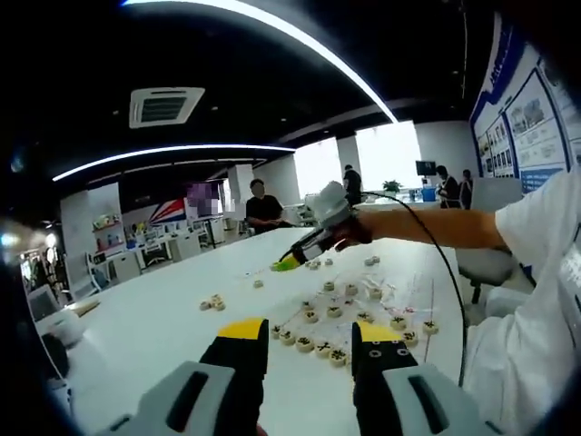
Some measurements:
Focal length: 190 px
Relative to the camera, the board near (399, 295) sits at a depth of 0.35 meters.
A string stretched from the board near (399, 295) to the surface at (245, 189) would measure 6.38 meters.
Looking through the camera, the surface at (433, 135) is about 3.32 meters away.
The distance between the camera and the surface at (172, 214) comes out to 4.68 meters.
